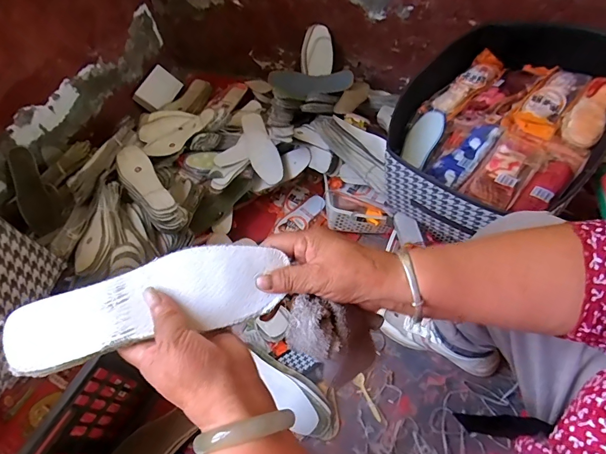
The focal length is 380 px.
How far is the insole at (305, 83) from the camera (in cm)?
109.1
